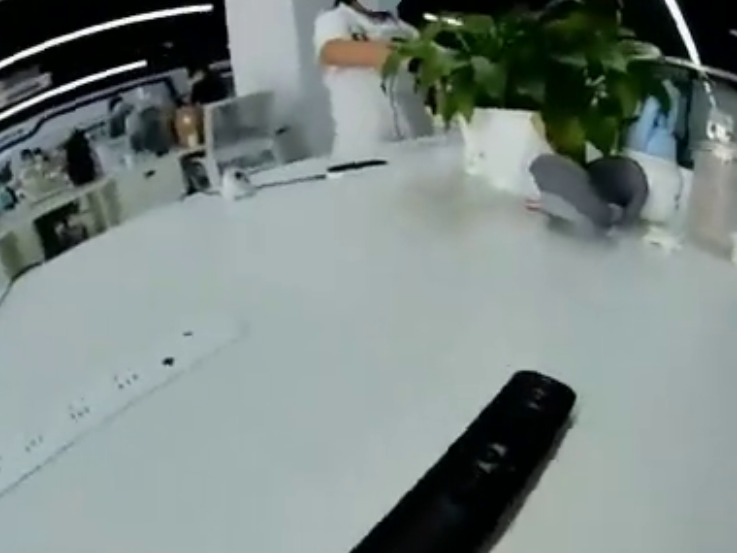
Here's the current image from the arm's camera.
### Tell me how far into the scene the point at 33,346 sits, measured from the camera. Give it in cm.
The point at 33,346 sits about 32.3cm away.

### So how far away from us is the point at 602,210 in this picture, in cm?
Estimated at 37.3cm.

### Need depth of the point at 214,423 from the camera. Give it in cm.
Maybe 20.8cm.

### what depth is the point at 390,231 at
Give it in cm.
I'd say 44.5cm.

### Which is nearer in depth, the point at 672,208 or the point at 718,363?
The point at 718,363 is in front.

